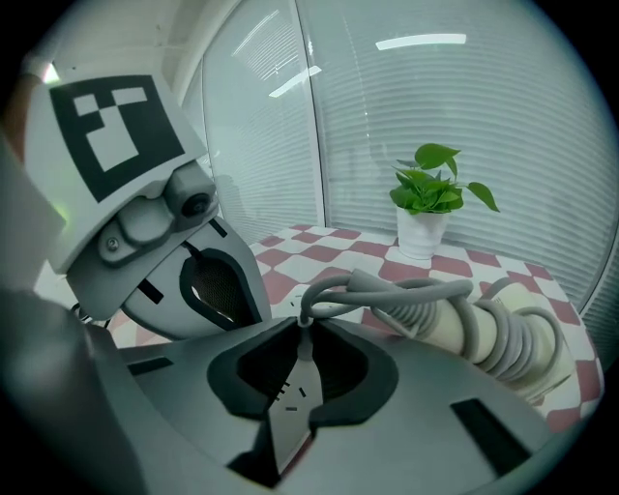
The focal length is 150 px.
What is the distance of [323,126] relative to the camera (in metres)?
0.416

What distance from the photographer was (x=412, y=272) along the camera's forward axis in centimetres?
22.6

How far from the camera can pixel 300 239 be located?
1.400ft

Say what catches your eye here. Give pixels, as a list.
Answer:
- grey hair-dryer cord (403, 291)

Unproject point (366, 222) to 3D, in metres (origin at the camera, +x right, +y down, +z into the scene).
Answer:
(0.191, -0.074, 0.478)

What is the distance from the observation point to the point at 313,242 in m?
0.395

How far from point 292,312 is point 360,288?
9.4 cm

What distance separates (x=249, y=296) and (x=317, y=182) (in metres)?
0.482

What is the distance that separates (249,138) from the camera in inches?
25.17

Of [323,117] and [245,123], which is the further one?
[245,123]

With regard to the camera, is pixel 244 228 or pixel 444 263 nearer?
pixel 444 263

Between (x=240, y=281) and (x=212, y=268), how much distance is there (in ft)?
0.074

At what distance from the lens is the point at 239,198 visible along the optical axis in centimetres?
92.0

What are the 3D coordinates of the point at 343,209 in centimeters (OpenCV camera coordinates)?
(12.1, -12.7, 51.0)

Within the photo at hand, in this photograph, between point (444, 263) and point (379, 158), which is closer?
point (444, 263)

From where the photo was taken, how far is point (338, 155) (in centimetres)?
43.5

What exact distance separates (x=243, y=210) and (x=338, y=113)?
2.708 feet

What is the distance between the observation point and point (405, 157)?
1.051 ft
